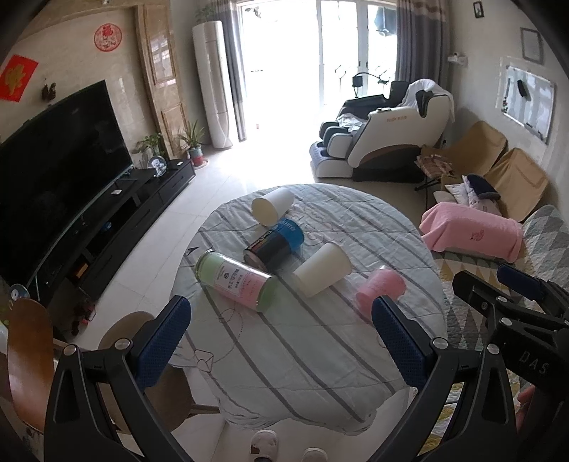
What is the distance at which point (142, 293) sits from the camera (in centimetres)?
118.3

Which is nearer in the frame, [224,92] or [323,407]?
[323,407]

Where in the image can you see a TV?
(53,171)

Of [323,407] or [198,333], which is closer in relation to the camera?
[323,407]

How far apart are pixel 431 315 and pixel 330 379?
8.67 inches

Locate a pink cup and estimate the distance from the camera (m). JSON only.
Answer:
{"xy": [381, 290], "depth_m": 0.309}

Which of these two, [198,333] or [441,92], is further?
[441,92]

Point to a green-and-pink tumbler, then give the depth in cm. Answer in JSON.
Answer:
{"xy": [237, 281], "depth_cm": 33.2}

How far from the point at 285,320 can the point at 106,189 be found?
1.859m

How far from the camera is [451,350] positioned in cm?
5.4

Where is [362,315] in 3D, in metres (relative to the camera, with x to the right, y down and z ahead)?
(0.141, 0.138, 0.333)

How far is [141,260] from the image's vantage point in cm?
137.2

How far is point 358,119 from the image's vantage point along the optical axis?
1.824 meters

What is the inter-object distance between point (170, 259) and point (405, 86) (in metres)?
2.653

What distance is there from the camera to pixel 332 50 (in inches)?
76.18

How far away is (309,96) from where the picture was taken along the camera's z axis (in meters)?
2.556

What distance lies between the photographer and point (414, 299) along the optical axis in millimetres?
340

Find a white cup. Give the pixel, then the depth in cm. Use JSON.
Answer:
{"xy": [322, 269], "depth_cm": 35.3}

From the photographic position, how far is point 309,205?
21.53 inches

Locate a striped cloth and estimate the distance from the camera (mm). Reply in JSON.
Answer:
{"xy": [313, 355], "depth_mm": 294}

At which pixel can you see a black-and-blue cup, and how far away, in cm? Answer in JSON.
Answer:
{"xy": [274, 243], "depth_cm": 38.9}

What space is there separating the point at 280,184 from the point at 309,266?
1656 mm

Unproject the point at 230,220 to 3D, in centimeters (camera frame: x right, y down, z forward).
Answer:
(-11.8, -3.3, 52.4)
